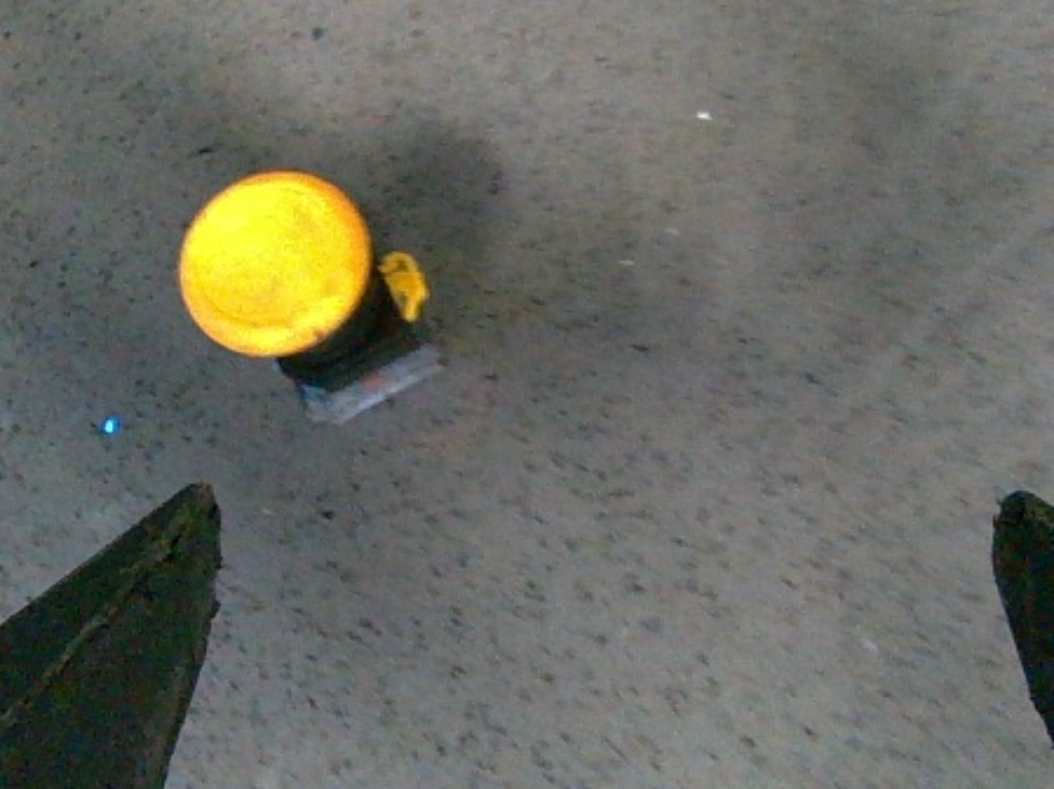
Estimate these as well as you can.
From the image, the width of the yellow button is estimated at 38 millimetres.
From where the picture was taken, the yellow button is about 183 millimetres away.
